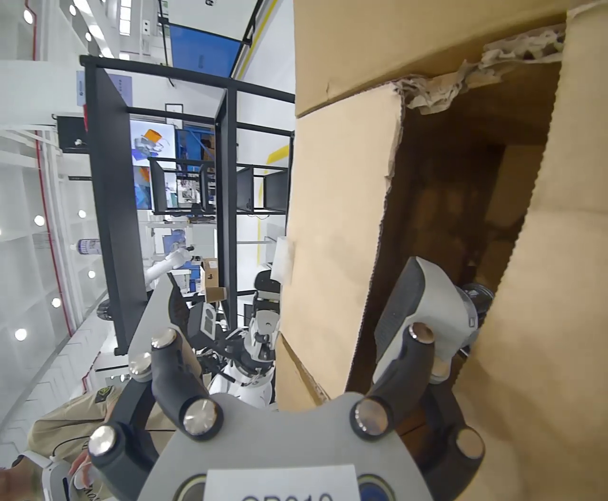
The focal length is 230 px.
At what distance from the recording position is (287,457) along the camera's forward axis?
5.6cm

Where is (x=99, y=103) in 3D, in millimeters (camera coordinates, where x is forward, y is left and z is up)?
(506, 480, 366)

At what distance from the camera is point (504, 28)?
0.06 meters

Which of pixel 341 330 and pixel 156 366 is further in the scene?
pixel 341 330

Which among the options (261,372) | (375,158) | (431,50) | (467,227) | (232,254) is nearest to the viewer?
(431,50)

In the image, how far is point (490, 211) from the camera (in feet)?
0.68

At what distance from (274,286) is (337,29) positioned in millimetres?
325

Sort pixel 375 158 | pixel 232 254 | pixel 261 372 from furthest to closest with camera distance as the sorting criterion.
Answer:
1. pixel 232 254
2. pixel 261 372
3. pixel 375 158

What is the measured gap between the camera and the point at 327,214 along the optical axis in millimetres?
171

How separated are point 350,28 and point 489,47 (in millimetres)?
82

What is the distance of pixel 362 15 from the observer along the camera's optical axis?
0.352 ft

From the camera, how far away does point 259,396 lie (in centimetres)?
38.9

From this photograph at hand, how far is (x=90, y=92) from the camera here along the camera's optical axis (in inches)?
18.87

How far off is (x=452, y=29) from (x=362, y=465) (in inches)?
5.46

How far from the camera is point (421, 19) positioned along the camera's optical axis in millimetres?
81

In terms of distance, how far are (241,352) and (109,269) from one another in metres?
0.48

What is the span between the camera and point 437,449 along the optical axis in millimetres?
67

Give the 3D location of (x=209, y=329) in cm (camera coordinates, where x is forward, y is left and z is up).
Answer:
(33.7, 13.3, -10.9)

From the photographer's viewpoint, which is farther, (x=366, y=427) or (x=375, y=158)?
(x=375, y=158)

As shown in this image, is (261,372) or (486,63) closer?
(486,63)

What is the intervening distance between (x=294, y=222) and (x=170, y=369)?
170mm

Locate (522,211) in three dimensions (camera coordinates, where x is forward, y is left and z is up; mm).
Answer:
(184, -188, 37)

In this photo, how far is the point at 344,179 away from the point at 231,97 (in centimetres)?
65.3
